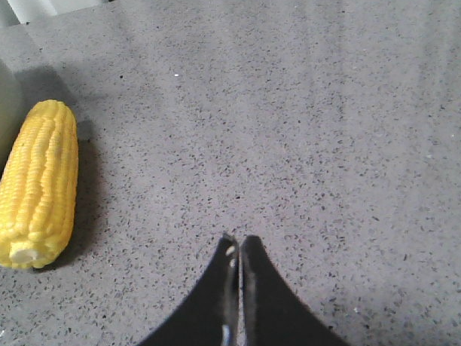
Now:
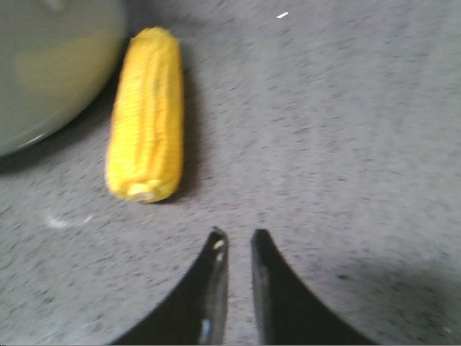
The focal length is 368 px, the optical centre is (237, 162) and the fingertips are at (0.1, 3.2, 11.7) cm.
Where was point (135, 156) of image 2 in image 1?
[12, 211]
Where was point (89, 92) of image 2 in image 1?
out of view
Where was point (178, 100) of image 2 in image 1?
[67, 160]
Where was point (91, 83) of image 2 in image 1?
out of view
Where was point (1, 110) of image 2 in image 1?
out of view
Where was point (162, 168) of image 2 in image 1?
[42, 219]
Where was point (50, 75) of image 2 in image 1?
out of view
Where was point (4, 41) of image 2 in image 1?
out of view
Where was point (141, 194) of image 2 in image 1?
[23, 254]
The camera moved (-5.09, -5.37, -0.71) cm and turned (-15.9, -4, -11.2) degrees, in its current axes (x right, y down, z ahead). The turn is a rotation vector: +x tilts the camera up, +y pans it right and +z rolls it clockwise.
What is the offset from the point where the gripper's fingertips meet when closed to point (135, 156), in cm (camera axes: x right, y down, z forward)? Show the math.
In image 1: (12, 211)
Lens distortion: small
Without the rotation = (12, 211) rotated by (15.9, 4, 11.2) degrees = (47, 67)
Parallax in y = 67 - 156 = -89 px
Pixels from centre = 67 - 162 = -95 px
Depth = (focal length * move down - pixels from centre * move ahead) / parallax = (368 * (-5.37) - (-95) * (-0.71)) / (-89) = (-1976.16 - 67.45) / (-89) = -2043.61 / (-89) = 23.0 cm
Right of the camera = (x - centre x) * depth / focal length = (135 - 237) * 23.0 / 368 = -6.4 cm
Down from the camera = (y - centre y) * depth / focal length = (156 - 162) * 23.0 / 368 = -0.4 cm
Offset = (right, down, depth) - fingertips = (-6.4, -0.4, 23.0) - (0.1, 3.2, 11.7) = (-6.5, -3.6, 11.3) cm
Is that point where the fingertips would close? no
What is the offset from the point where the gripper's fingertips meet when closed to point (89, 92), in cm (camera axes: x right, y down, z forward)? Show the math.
In image 1: out of view, so can't triangulate
Depth ≈ 29.1 cm
Right of the camera = (x - centre x) * depth / focal length = (89 - 237) * 29.1 / 368 = -11.7 cm
Down from the camera = (y - centre y) * depth / focal length = (92 - 162) * 29.1 / 368 = -5.5 cm
Offset = (right, down, depth) - fingertips = (-11.7, -5.5, 29.1) - (0.1, 3.2, 11.7) = (-11.8, -8.7, 17.4) cm
Is that point where the fingertips would close? no
